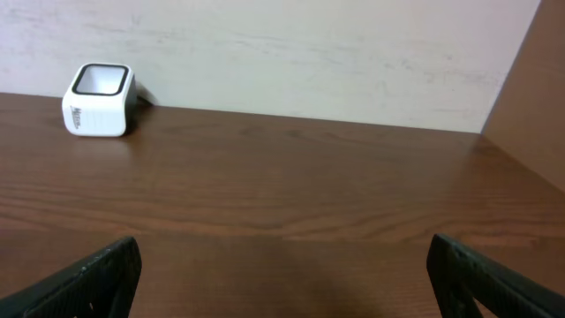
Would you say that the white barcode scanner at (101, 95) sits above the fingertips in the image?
yes
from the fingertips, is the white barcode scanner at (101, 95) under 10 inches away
no
